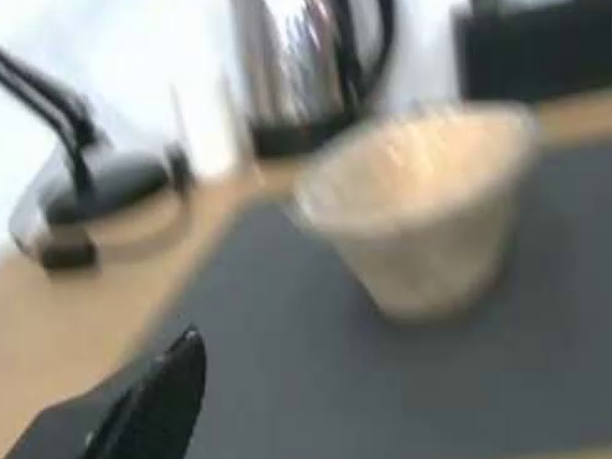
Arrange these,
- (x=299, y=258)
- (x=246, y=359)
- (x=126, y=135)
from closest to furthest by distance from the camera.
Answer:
(x=246, y=359) < (x=299, y=258) < (x=126, y=135)

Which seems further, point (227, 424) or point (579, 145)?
point (579, 145)

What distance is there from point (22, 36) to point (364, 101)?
51.3cm

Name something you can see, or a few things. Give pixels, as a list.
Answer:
- shallow beige bowl (420, 200)

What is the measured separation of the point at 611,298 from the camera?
293 millimetres

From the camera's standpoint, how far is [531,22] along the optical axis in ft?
2.212

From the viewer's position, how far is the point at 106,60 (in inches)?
36.48

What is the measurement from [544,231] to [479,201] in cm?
13.6

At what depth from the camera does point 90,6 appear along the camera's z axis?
35.93 inches

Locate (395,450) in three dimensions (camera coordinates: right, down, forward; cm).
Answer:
(3.7, 6.7, 23.6)

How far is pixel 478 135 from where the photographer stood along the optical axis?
1.344ft

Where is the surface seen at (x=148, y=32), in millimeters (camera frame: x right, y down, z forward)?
(-217, -208, 903)

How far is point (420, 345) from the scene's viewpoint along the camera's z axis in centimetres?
30.1

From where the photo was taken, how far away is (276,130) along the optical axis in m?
0.730

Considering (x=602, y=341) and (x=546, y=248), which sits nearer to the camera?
(x=602, y=341)

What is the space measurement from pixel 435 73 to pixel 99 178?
446 mm

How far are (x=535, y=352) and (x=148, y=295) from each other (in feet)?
1.002

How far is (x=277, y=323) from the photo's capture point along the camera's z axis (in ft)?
1.210
